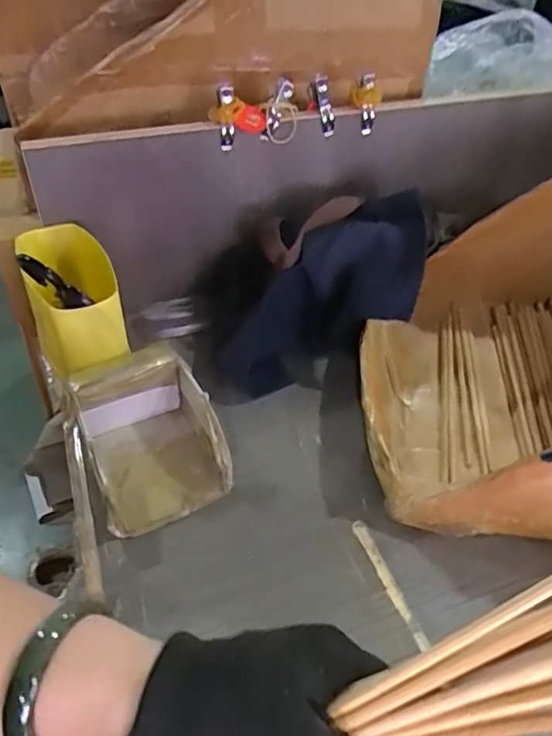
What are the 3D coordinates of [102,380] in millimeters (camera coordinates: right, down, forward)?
(-148, 11, 502)

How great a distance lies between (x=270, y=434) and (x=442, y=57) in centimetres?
76.2

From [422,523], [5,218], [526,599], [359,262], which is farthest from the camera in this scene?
[5,218]

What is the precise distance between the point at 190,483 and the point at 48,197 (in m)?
0.361

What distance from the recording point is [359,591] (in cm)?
42.8

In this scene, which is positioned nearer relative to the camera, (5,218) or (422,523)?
(422,523)

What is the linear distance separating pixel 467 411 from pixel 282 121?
0.345 meters

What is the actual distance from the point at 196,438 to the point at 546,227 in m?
0.408

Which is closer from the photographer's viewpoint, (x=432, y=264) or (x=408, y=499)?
(x=408, y=499)

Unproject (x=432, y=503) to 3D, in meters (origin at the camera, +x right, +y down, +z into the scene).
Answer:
(0.121, 0.105, 0.455)

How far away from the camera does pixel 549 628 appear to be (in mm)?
209

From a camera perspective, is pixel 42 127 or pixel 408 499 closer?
pixel 408 499

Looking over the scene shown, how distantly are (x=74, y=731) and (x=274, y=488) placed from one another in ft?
0.840

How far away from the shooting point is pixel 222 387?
58.0 centimetres

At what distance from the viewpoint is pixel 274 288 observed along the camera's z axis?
1.907 feet

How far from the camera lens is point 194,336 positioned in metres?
0.651

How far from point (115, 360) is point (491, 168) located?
50.7cm

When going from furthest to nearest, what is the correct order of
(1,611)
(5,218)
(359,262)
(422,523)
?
(5,218) > (359,262) > (422,523) > (1,611)

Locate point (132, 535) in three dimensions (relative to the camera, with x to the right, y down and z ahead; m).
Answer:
(-0.111, 0.130, 0.456)

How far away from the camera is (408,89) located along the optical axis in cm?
70.6

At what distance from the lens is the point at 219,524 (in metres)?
0.468

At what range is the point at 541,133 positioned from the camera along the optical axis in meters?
0.722

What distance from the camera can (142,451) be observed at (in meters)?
0.515
